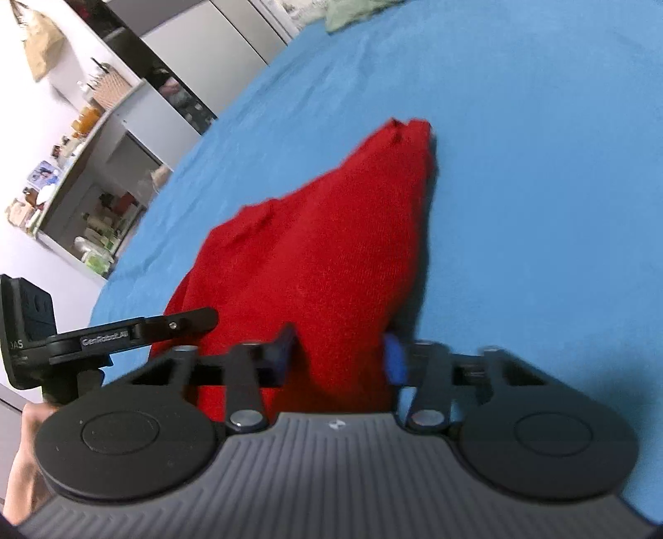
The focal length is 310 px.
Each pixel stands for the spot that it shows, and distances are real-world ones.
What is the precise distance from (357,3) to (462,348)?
103.7 cm

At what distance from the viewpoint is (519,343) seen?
0.388ft

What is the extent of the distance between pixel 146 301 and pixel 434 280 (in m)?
0.418

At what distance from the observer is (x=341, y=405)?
117mm

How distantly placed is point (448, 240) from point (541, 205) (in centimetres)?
6.3

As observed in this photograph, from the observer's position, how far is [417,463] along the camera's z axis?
0.048 m

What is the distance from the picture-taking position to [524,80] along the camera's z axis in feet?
0.716

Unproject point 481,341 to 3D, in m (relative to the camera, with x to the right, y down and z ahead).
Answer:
(0.068, 0.035, 0.130)

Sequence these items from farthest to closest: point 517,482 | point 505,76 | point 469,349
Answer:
point 505,76, point 469,349, point 517,482

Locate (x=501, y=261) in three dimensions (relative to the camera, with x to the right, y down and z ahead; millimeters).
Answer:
(88, -3, 147)

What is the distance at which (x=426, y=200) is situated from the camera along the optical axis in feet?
0.663

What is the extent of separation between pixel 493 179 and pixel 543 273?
8.1cm

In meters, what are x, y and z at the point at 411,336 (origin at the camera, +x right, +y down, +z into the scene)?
(0.039, 0.036, 0.153)

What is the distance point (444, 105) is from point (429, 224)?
162 millimetres

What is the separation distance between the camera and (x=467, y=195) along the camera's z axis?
186 mm

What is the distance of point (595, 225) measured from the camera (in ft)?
0.395

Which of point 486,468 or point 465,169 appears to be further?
point 465,169

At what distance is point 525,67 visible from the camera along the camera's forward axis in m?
0.228

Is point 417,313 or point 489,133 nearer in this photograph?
point 417,313

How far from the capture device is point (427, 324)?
0.500 feet

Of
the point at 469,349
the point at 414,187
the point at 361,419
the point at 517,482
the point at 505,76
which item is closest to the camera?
the point at 517,482

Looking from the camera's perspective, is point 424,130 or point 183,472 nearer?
point 183,472

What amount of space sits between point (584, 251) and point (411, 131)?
148 mm
